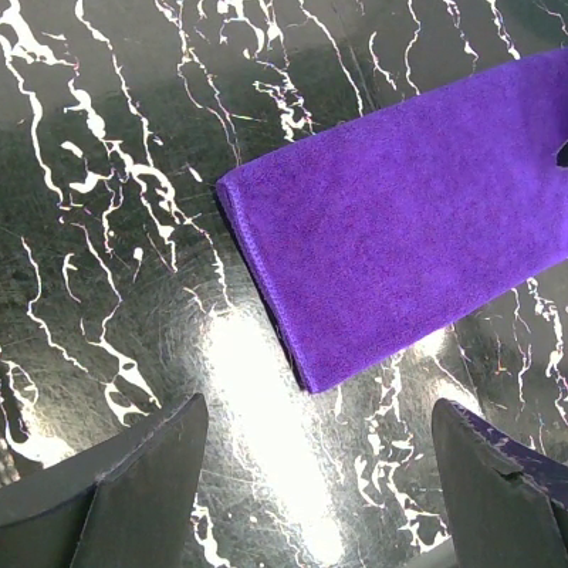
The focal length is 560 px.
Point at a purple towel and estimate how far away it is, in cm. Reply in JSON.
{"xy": [385, 225], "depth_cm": 35.8}
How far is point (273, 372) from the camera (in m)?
0.350
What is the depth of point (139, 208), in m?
0.323
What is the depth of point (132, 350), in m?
0.322
